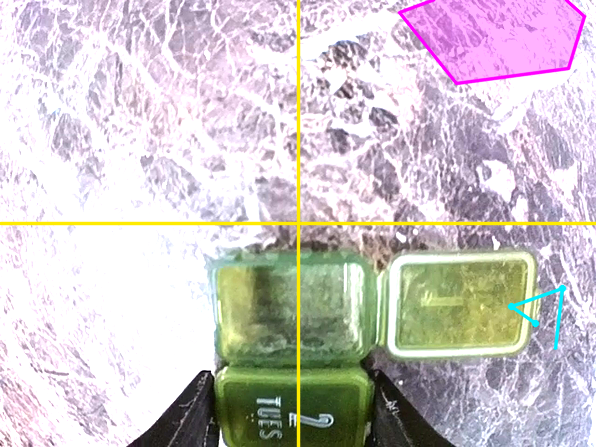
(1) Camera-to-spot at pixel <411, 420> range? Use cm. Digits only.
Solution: 6.3
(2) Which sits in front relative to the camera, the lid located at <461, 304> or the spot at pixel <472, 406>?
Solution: lid located at <461, 304>
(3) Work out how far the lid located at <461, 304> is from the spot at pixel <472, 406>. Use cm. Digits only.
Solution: 6.2
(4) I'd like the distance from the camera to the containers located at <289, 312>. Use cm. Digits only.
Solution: 7.6
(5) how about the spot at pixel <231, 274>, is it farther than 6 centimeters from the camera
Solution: Yes
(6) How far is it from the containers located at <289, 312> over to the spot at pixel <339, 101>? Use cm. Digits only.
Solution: 6.3
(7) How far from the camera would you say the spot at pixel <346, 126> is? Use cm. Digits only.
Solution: 9.3
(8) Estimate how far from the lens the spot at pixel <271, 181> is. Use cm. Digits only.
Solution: 9.5
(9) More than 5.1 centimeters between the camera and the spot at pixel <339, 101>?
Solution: Yes
